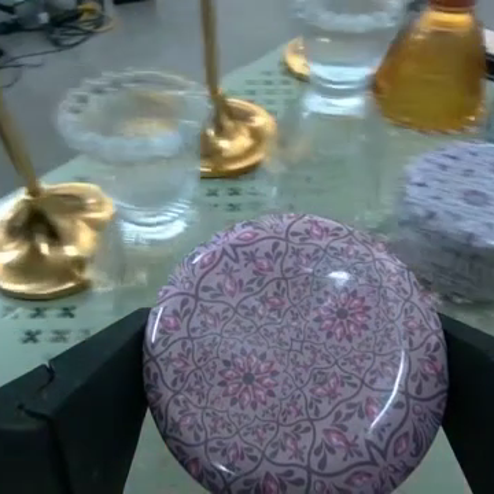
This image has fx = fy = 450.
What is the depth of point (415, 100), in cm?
25.1
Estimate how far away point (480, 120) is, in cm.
25.5
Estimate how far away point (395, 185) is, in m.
0.22
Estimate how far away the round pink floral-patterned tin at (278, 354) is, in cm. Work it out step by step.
Actual span ≈ 5.9 cm
Opposite edges: (144, 354), (445, 354)
Span in the image = 445 - 144 = 301 px
Distance = focal length × actual span / span in the image = 450 × 5.9 / 301 = 8.8 cm
